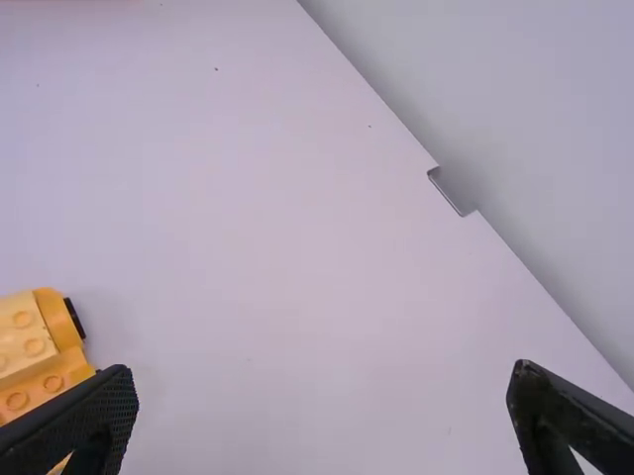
nearer item, the spot at pixel (57, 427) vs the spot at pixel (194, 260) ... The spot at pixel (57, 427)
nearest to cam (the spot at pixel (239, 456)|the spot at pixel (209, 171)) ... The spot at pixel (239, 456)
nearer to lens (the spot at pixel (205, 143) / the spot at pixel (84, 460)) ... The spot at pixel (84, 460)
depth of the spot at pixel (392, 442) ... 27.1 cm
